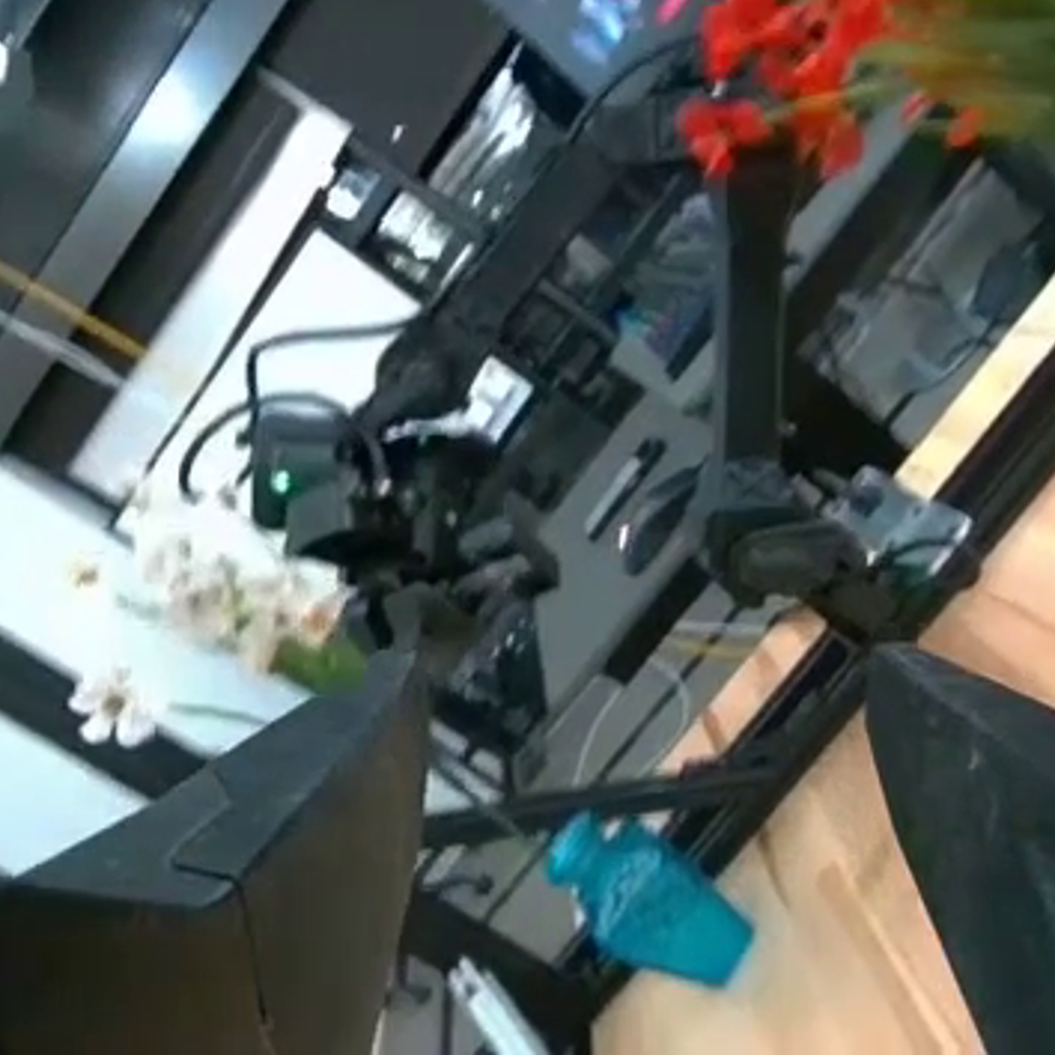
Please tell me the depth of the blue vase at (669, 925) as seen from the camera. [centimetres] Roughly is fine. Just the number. 58
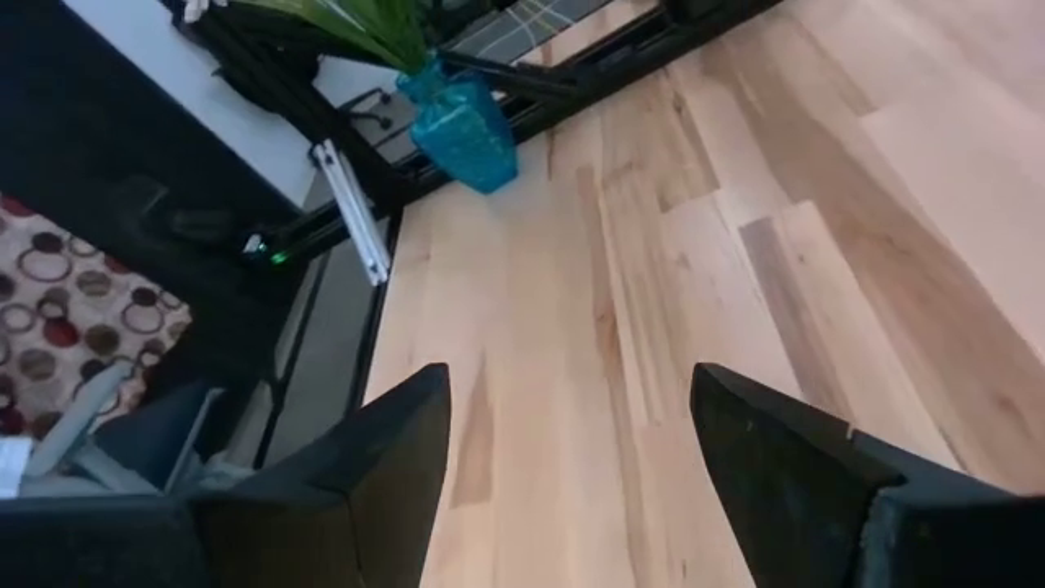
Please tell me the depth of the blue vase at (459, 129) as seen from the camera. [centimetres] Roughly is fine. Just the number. 46
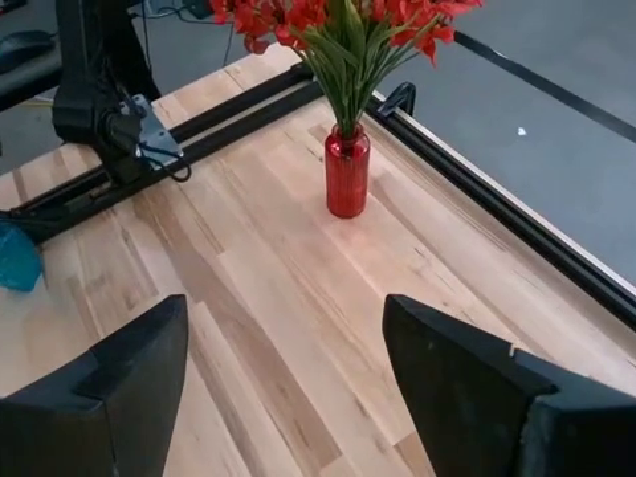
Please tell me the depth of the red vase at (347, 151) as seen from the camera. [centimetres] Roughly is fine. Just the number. 49
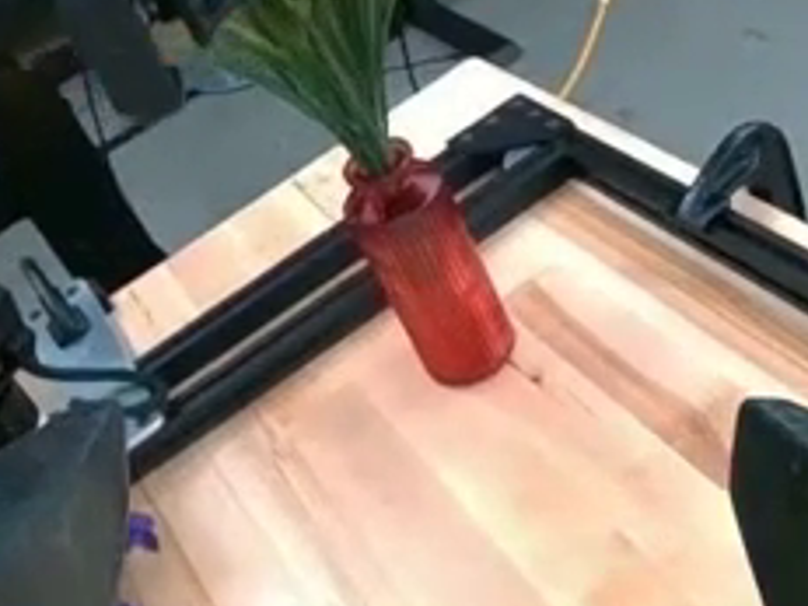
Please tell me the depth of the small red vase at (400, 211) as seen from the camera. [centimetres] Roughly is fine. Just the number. 53
